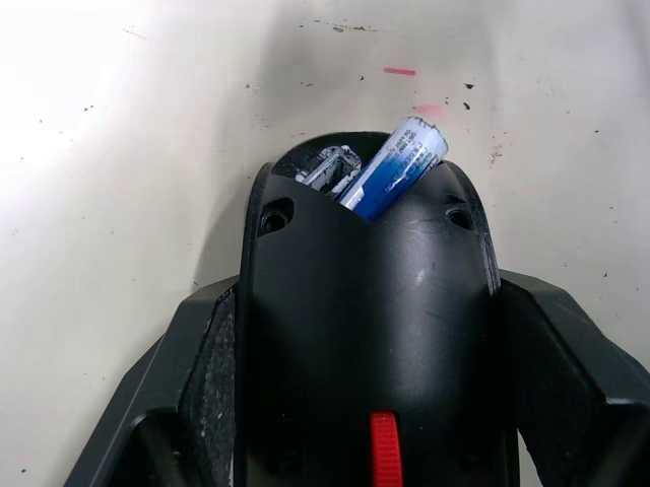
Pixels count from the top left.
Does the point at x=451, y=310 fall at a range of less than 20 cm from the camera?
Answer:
Yes.
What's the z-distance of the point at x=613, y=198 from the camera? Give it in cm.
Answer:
Around 12.6 cm.
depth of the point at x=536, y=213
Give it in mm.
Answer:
Somewhere near 124 mm.
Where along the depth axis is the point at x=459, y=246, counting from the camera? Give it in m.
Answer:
Approximately 0.087 m.
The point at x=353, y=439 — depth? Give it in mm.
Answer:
Approximately 70 mm.
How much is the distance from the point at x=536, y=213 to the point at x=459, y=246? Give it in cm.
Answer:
About 5.4 cm, straight-line.
